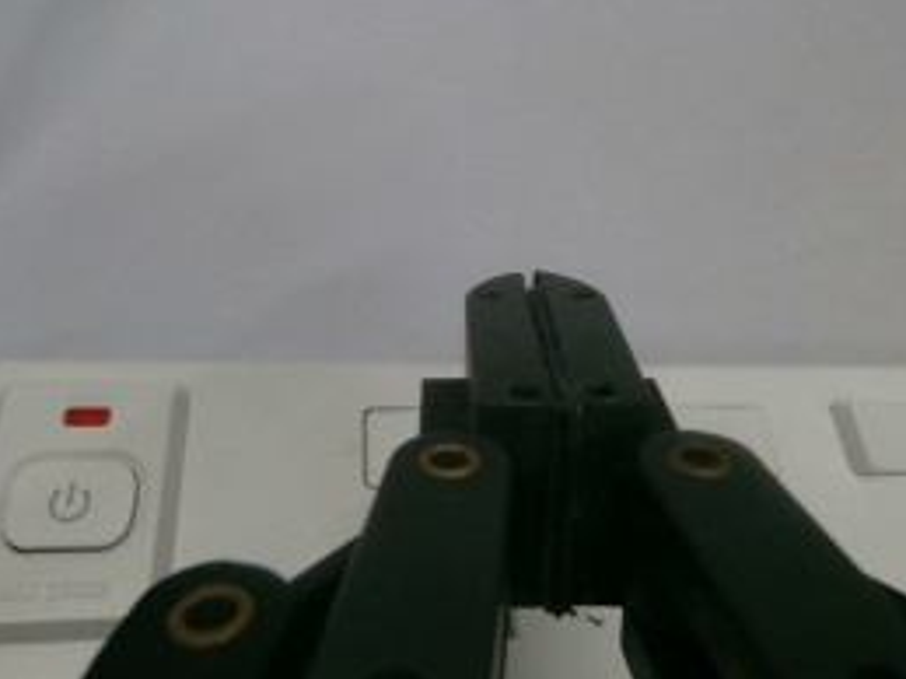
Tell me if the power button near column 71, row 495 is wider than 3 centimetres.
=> No
